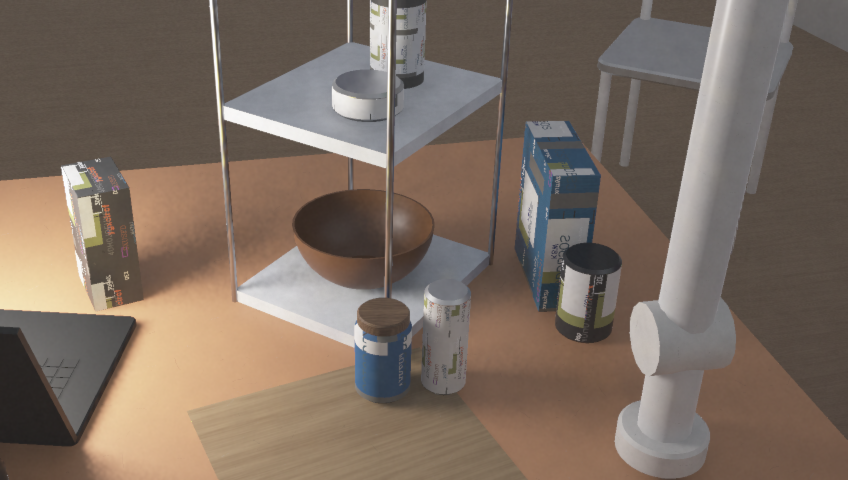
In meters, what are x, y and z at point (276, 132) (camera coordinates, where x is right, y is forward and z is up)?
(-0.172, 1.213, 0.125)

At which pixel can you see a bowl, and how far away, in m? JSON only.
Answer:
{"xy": [361, 236], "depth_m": 1.467}

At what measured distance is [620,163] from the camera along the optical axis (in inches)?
124.65

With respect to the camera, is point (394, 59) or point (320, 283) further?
point (320, 283)

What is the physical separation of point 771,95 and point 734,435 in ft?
5.016

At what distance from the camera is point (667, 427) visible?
1.103m

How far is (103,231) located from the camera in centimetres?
130.3

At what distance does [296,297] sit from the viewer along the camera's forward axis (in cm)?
136.3

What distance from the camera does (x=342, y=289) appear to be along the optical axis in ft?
4.537

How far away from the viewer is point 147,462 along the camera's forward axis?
111.4 centimetres

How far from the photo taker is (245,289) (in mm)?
1376

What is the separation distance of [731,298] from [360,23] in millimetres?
2201

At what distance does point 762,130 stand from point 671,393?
2032mm

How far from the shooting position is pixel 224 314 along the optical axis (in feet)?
4.446

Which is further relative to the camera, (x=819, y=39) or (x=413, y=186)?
(x=819, y=39)

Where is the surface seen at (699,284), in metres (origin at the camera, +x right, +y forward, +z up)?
(0.267, 1.008, -0.043)

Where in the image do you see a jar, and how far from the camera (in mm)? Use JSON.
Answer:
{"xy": [383, 350], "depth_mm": 1163}

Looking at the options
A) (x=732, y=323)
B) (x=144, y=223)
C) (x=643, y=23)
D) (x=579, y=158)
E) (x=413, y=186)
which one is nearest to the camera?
(x=732, y=323)

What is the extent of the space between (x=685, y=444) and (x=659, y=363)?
12.8cm
